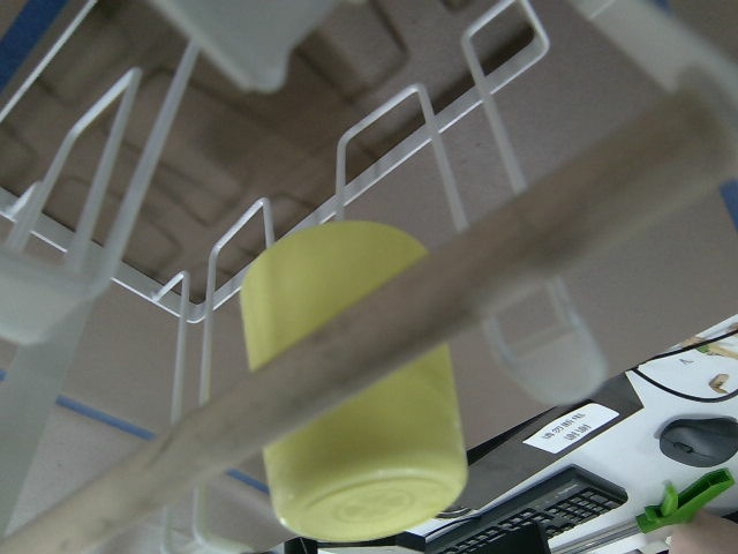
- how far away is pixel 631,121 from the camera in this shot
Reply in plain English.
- Measured from the camera, pixel 631,121 is 0.068 meters away.
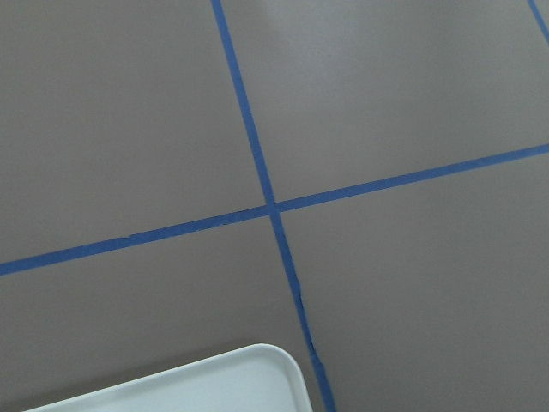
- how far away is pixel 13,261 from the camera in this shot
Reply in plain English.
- Measured from the camera, pixel 13,261 is 0.329 meters away.
